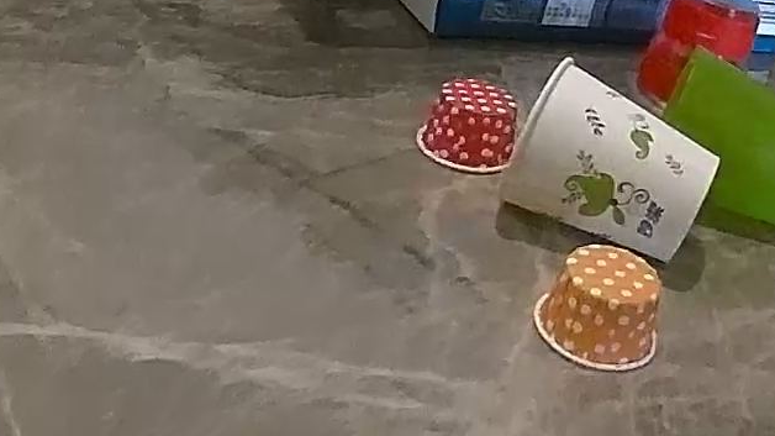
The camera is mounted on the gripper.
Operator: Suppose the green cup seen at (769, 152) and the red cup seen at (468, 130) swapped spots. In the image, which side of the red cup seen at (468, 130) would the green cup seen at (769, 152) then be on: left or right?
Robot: Left
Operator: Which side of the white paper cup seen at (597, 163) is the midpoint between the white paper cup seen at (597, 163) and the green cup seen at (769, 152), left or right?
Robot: Right
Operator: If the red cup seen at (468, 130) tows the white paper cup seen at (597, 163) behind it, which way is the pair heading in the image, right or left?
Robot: Left
